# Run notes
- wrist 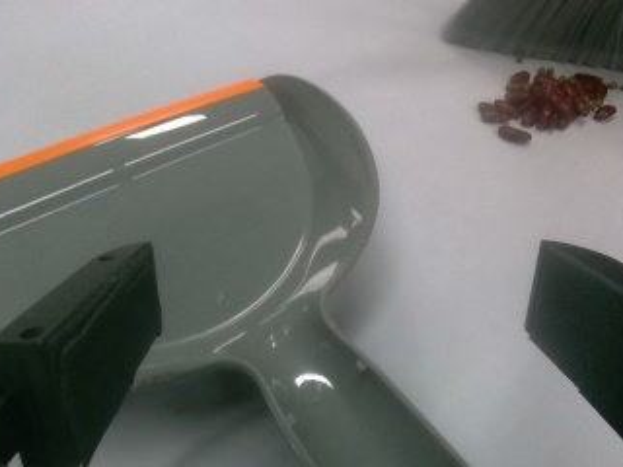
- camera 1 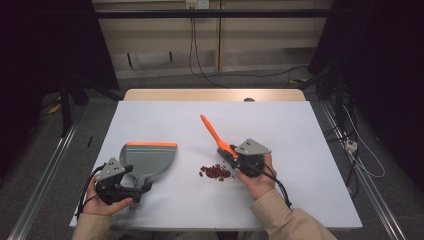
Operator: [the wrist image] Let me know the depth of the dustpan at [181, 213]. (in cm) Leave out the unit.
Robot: 17.9
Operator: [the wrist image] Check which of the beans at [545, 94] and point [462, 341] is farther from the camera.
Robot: beans at [545, 94]
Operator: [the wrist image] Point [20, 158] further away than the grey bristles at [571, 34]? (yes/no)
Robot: No
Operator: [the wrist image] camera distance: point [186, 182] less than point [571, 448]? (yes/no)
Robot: No
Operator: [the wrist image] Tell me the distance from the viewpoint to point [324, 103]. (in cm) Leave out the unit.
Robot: 19.9
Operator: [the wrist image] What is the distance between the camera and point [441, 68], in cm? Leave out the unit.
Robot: 26.8
